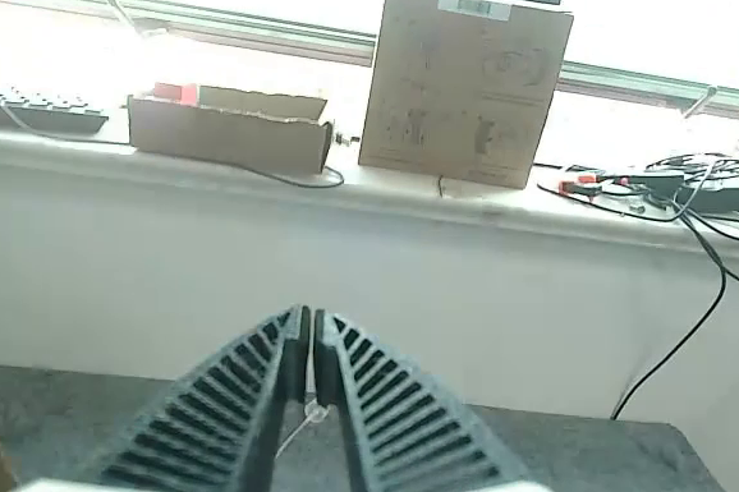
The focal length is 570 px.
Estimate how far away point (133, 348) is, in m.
0.631
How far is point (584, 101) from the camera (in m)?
0.836
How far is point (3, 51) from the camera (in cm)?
79.5
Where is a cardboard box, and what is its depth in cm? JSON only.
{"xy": [468, 63], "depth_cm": 52.5}
